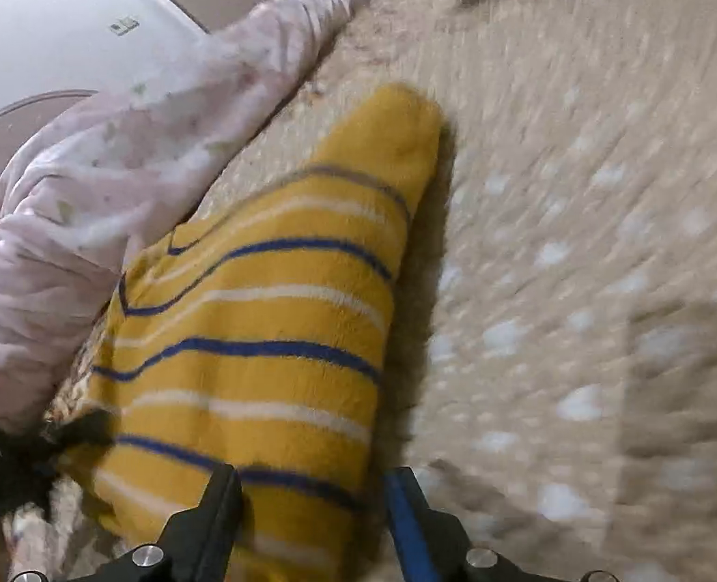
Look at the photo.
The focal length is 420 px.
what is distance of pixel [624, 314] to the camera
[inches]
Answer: Roughly 4.9in.
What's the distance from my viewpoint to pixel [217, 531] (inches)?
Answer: Estimated at 3.1in.
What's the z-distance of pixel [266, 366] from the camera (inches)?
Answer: The camera is 5.4in from pixel [266, 366].
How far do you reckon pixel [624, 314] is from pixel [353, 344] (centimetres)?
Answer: Approximately 9.7cm.
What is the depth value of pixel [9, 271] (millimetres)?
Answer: I'd estimate 474mm.
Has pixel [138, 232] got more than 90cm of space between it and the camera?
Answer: no
